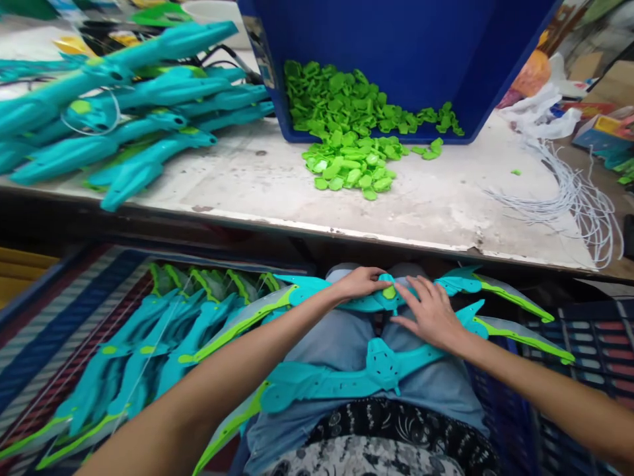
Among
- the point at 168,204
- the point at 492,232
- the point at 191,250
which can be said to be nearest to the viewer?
the point at 492,232

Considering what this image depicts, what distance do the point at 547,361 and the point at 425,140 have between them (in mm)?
769

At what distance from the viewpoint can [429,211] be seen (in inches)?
14.49

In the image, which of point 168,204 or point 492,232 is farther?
point 168,204

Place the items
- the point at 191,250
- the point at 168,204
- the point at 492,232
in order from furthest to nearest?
1. the point at 191,250
2. the point at 168,204
3. the point at 492,232

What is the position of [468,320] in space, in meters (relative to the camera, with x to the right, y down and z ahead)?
(0.265, 0.198, 0.314)

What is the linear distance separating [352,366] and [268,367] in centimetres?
15.9

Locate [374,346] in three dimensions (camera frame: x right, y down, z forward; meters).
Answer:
(0.094, 0.238, 0.336)

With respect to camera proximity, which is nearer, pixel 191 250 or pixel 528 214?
pixel 528 214

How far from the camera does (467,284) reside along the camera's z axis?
352 millimetres

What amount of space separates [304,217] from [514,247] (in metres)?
0.396

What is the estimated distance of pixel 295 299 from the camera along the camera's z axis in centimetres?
39.9

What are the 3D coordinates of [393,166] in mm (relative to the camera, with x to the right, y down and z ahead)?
(169, -213, 446)

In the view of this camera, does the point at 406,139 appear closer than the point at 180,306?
Yes

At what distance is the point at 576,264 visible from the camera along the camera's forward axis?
264mm

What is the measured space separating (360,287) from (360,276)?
2.5 centimetres

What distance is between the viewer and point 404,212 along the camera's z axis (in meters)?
0.373

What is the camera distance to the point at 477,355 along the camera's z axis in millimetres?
234

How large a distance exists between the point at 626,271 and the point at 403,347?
0.467m

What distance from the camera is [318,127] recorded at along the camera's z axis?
485 millimetres

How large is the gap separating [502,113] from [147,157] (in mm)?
909

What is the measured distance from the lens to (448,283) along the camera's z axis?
361 mm

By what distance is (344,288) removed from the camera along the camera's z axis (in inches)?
12.72
